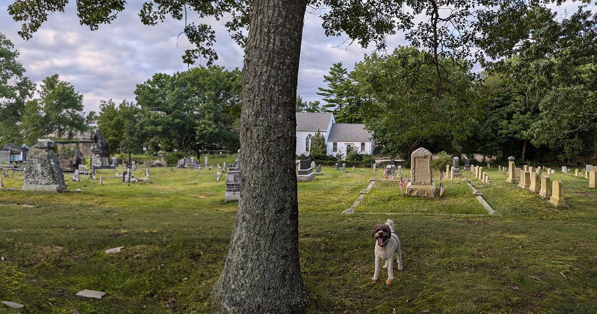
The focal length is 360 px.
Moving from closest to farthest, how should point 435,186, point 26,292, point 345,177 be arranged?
point 26,292 < point 435,186 < point 345,177

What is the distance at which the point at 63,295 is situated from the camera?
4.11 m

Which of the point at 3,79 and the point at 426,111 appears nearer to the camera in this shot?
the point at 426,111

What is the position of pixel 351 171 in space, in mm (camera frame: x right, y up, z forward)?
(4533, -1244, 30359)

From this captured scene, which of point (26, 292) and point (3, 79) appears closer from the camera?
point (26, 292)

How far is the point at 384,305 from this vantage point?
4098mm

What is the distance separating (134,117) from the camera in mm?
45219

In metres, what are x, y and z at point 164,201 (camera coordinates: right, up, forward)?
(-5.29, -1.76, 14.13)

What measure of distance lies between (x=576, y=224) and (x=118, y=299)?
10.3 m

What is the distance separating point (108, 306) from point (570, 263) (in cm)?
619

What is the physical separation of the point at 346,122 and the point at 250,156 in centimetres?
5421

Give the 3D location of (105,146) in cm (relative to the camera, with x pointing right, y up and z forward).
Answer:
(-1700, 90, 3150)

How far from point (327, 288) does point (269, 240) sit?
1.23 m

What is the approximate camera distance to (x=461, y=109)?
31.3ft

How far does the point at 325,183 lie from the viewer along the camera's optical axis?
20.5 meters

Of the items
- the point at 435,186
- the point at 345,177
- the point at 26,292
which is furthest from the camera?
the point at 345,177

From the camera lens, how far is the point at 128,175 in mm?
19625

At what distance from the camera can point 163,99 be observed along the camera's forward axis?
44.2m

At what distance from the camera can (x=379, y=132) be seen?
119 feet

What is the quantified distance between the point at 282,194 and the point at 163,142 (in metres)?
42.9

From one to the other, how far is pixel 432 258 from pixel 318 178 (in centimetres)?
1830

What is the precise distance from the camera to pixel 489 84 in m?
35.4

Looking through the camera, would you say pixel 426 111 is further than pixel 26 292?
Yes
